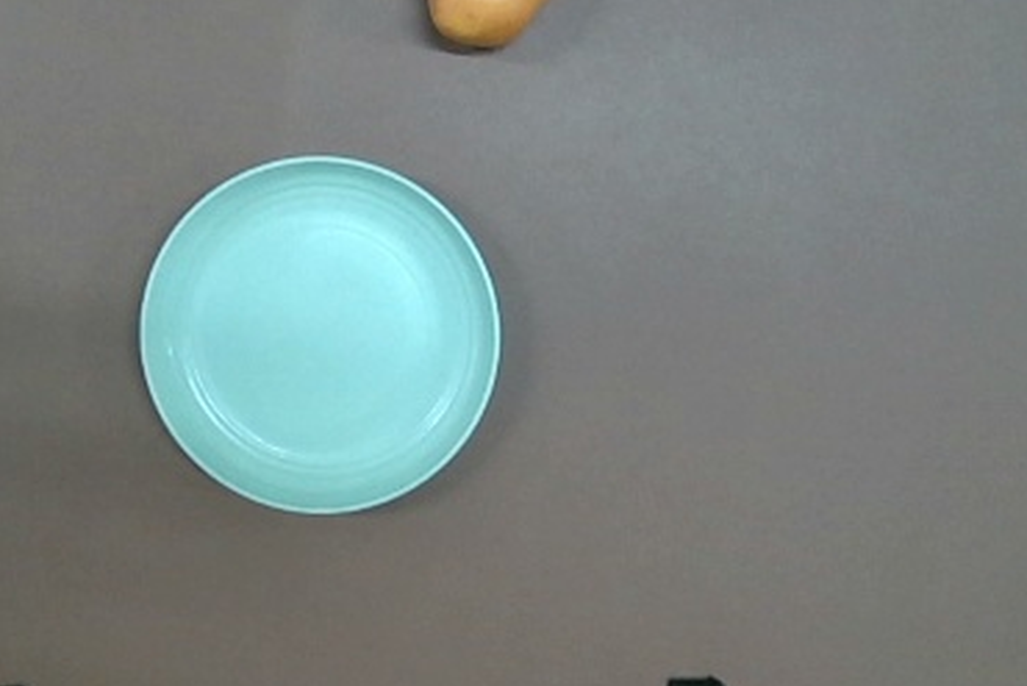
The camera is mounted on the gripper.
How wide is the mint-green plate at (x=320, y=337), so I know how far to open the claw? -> 7.7 in
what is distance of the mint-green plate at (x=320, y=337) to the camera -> 23.8 in
